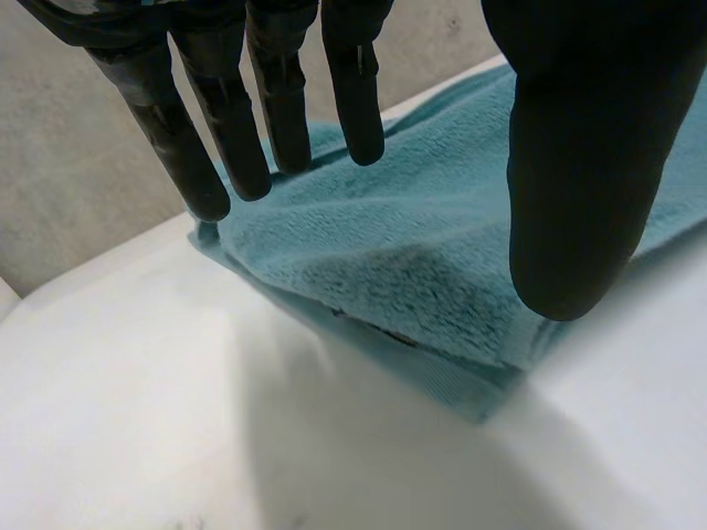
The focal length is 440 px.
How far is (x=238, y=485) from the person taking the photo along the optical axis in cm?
16.3

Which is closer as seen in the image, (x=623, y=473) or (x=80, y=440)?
(x=623, y=473)

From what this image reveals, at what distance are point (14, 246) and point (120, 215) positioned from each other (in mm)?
145

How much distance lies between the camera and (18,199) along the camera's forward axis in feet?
1.923

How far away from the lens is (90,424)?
24.1cm

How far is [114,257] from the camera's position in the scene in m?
0.584

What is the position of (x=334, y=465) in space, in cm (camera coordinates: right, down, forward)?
(-0.8, 7.3, 16.0)

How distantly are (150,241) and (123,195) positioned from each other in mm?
97

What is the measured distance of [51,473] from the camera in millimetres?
218

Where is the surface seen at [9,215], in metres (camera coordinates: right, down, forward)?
(-0.474, -0.073, 0.590)

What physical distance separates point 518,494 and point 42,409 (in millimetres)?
296

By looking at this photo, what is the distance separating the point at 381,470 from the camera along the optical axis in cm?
15.2

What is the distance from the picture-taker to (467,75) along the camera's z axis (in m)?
0.704

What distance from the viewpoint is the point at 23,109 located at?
55.4 centimetres

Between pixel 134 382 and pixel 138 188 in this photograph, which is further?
pixel 138 188

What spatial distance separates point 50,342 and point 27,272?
31.6cm

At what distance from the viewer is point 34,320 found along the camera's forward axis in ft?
1.531

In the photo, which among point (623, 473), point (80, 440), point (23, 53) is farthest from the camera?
point (23, 53)

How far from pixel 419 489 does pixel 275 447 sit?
0.205 ft

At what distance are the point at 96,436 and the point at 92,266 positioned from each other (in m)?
0.440

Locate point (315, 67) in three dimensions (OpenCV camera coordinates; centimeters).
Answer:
(-5.9, -30.3, 65.1)

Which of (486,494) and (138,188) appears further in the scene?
(138,188)

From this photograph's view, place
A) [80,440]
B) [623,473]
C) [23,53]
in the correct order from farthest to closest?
1. [23,53]
2. [80,440]
3. [623,473]
